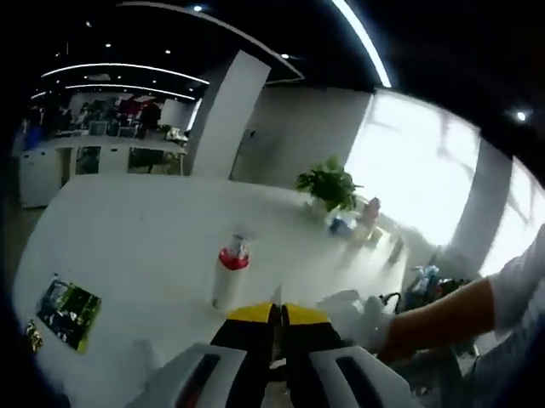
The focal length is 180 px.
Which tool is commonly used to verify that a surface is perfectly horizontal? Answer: A spirit level
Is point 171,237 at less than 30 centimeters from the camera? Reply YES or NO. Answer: NO.
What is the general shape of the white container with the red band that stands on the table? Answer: It is roughly cylindrical and stands upright.
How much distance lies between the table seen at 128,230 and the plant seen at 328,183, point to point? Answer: 95.0 centimeters.
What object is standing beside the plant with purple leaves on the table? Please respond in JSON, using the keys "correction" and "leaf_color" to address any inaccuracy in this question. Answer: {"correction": "The plant on the table does not have purple leaves.", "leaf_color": "green"}
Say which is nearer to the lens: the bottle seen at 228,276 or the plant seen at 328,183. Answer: The bottle.
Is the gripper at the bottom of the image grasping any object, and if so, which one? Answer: The gripper does not appear to be grasping any object.
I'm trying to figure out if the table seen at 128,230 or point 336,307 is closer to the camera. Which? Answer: Point 336,307.
